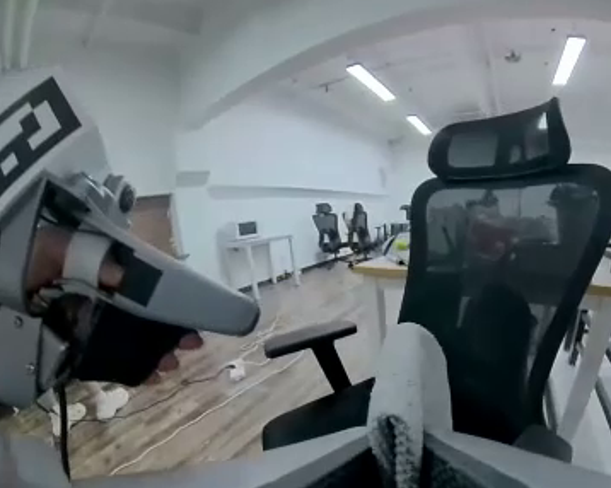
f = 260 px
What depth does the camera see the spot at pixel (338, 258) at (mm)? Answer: Approximately 5267 millimetres.
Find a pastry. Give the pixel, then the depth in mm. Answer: I can't see the pastry here.
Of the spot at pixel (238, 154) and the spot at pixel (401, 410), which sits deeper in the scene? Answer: It's the spot at pixel (238, 154).
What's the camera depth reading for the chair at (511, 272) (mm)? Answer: 378 millimetres from the camera.
